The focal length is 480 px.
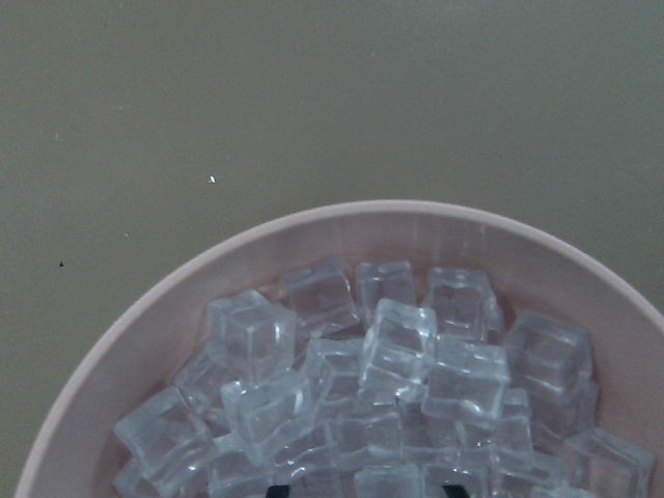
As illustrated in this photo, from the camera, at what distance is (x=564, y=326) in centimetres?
16.2

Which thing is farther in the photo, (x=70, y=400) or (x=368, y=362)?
(x=368, y=362)

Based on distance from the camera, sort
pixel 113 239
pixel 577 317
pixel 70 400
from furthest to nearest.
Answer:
pixel 113 239 > pixel 577 317 > pixel 70 400

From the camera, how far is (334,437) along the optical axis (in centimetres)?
17.0

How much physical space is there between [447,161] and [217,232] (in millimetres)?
119

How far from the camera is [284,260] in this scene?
0.523 ft

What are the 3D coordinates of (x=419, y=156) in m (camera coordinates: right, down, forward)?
(0.043, -0.048, 0.241)

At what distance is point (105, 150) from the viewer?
0.783 feet

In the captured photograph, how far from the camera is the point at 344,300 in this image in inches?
6.88

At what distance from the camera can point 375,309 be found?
173 mm

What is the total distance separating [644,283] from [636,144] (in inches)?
2.78

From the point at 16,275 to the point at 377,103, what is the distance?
0.638ft

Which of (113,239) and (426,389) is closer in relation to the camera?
(426,389)

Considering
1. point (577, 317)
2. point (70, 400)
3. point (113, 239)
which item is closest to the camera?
point (70, 400)

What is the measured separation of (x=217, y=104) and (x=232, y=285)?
124 millimetres

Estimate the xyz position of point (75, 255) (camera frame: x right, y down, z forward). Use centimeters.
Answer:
(-12.3, 0.2, 23.1)

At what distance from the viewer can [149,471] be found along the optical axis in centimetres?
15.2

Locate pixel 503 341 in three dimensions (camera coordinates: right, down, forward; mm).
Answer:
(59, 31, 168)

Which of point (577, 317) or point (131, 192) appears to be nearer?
point (577, 317)

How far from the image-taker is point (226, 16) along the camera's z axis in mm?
250

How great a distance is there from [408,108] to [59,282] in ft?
0.62

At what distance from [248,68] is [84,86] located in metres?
0.08

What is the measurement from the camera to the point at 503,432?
166mm
